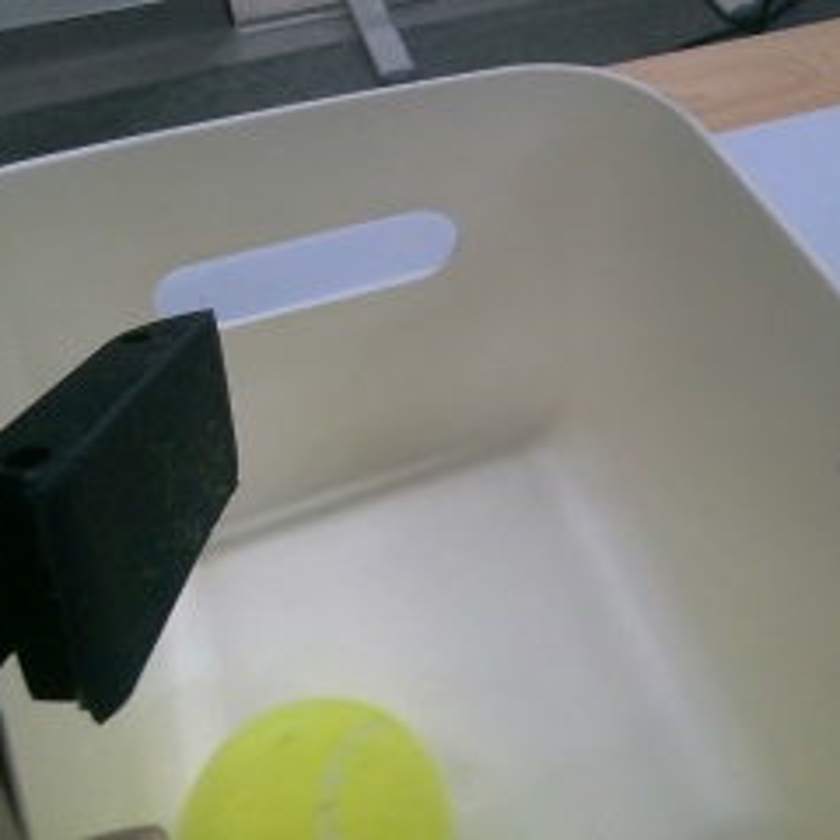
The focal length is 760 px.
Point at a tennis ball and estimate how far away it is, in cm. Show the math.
Pixel: (320, 775)
Edges: (204, 770), (435, 770)
Span in the image = 435 - 204 = 231 px
Actual span ≈ 6.9 cm
Distance from the camera = focal length · actual span / span in the image = 760 · 6.9 / 231 = 22.7 cm
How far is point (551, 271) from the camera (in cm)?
23.8
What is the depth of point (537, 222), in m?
0.22
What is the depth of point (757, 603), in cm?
21.4
